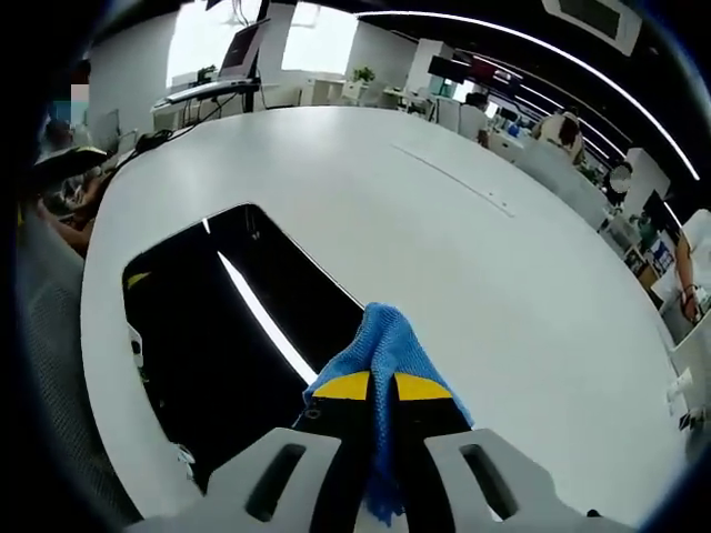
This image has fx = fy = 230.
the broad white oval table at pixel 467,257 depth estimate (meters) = 0.234
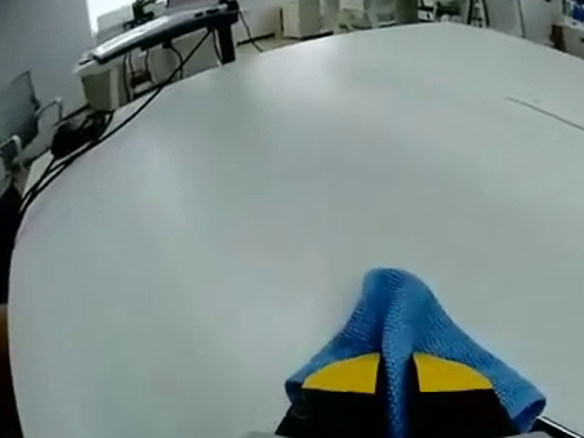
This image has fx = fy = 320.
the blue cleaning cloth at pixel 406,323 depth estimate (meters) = 0.111
